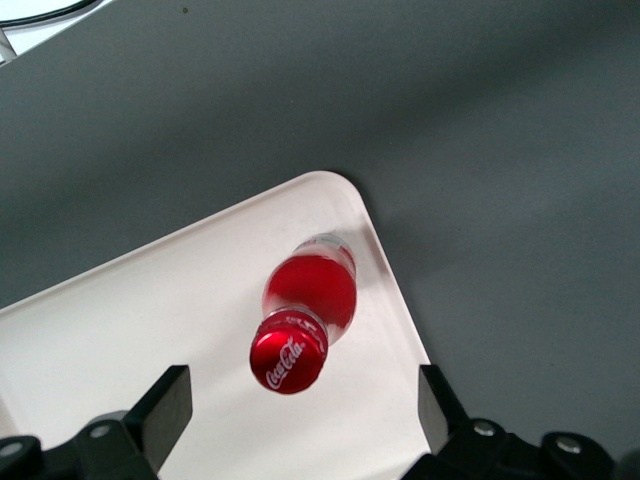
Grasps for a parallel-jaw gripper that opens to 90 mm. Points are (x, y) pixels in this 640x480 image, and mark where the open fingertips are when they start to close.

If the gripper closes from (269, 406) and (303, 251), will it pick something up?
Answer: Yes

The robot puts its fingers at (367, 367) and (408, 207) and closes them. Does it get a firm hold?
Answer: No

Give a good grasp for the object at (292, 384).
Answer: [[241, 315], [347, 350]]

